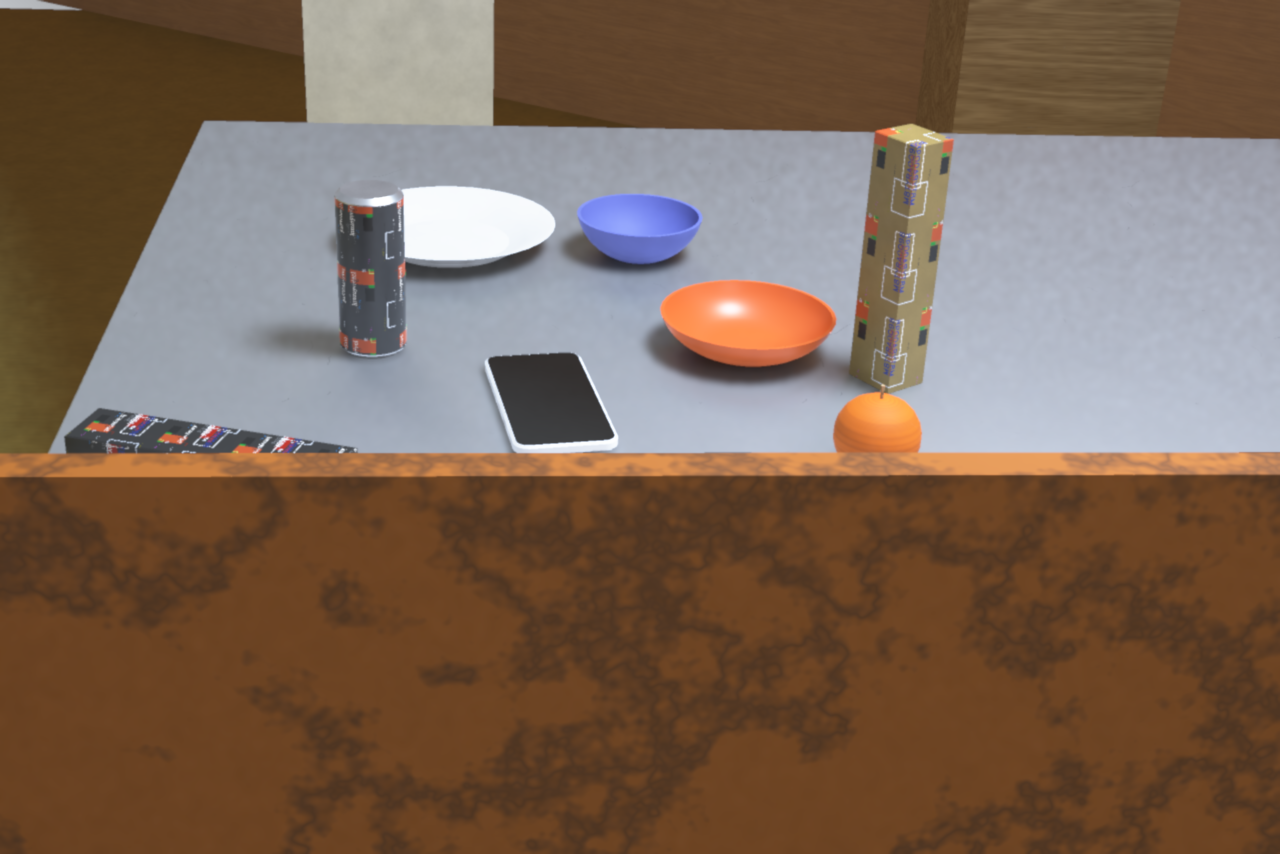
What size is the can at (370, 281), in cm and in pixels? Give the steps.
True span ≈ 14.0 cm
Endpoints: (368, 180), (373, 358)
Span in pixels = √((373 − 368)² + (358 − 180)²) = 178 px
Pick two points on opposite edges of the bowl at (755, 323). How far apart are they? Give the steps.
True span ≈ 13.9 cm
Endpoints: (663, 317), (832, 329)
Span in pixels = √((832 − 663)² + (329 − 317)²) = 169 px
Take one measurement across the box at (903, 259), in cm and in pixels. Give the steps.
True span ≈ 5.7 cm
Endpoints: (862, 254), (937, 263)
Span in pixels = √((937 − 862)² + (263 − 254)²) = 76 px
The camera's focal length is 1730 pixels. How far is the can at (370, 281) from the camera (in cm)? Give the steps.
Depth = focal length × true span ÷ span in pixels = 1730 × 14.0 ÷ 178 = 136.1 cm
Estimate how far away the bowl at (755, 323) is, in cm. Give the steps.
Depth = focal length × true span ÷ span in pixels = 1730 × 13.9 ÷ 169 = 142.3 cm
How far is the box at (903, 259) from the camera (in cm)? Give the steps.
Depth = focal length × true span ÷ span in pixels = 1730 × 5.7 ÷ 76 = 129.8 cm
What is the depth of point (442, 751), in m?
0.754
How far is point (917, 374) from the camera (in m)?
1.376
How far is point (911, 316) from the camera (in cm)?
134.4
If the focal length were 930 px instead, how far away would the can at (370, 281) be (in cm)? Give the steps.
Depth = focal length × true span ÷ span in pixels = 930 × 14.0 ÷ 178 = 73.1 cm
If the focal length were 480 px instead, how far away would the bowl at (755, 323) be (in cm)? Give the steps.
Depth = focal length × true span ÷ span in pixels = 480 × 13.9 ÷ 169 = 39.5 cm
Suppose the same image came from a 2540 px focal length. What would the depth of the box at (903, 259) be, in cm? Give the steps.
Depth = focal length × true span ÷ span in pixels = 2540 × 5.7 ÷ 76 = 190.5 cm
